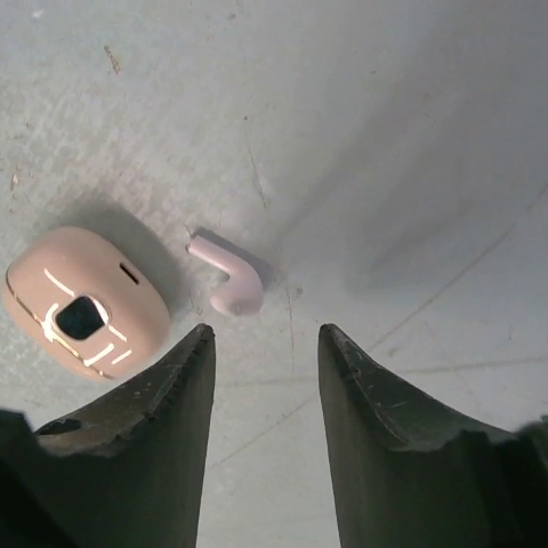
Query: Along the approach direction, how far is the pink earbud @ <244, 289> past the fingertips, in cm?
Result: About 2.1 centimetres.
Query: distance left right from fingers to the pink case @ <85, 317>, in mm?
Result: Left 56 millimetres.
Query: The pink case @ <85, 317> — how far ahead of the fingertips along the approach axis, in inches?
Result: About 0.2 inches.
